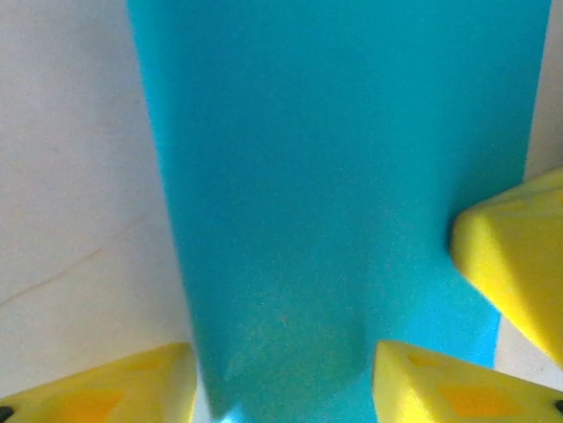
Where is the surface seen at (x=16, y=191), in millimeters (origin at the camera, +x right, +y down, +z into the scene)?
(-46, -3, 70)

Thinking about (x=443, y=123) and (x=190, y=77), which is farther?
(x=443, y=123)

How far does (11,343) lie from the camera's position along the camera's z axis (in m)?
0.079

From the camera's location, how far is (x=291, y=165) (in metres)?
0.084

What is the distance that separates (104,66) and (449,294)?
0.103 metres

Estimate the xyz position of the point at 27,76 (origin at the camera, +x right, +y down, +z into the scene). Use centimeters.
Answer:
(-4.1, -2.2, 6.4)

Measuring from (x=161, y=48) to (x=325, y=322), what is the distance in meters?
0.071

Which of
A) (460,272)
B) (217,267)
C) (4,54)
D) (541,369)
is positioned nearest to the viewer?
(4,54)

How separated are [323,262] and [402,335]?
38 mm

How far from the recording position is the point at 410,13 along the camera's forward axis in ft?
0.268

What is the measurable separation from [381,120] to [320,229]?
0.088ft

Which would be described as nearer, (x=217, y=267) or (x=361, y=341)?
(x=217, y=267)

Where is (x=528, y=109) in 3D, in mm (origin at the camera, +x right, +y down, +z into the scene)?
(61, -25, 102)

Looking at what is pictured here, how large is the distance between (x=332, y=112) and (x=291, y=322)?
49mm

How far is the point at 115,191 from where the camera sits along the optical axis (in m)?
0.075

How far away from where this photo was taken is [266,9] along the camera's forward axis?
0.235 feet

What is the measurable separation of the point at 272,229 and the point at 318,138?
0.021m

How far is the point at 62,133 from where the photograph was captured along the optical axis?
69mm

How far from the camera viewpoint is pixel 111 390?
70 mm

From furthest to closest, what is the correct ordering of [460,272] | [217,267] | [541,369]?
[541,369] → [460,272] → [217,267]

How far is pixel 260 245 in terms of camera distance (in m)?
0.087

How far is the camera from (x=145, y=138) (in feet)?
0.242

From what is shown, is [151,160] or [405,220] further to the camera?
[405,220]
